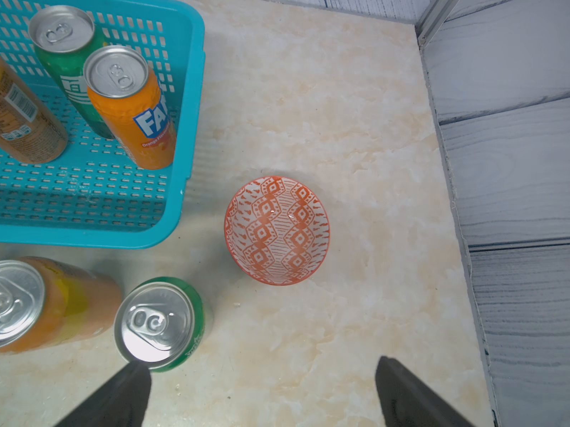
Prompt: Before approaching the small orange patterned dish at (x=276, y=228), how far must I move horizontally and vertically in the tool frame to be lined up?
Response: right: 1.3 centimetres, then down: 5.0 centimetres

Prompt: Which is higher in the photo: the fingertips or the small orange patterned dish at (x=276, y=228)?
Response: the small orange patterned dish at (x=276, y=228)

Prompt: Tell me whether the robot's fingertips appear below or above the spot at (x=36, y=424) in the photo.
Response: above

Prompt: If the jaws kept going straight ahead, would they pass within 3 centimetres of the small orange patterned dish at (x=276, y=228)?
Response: no

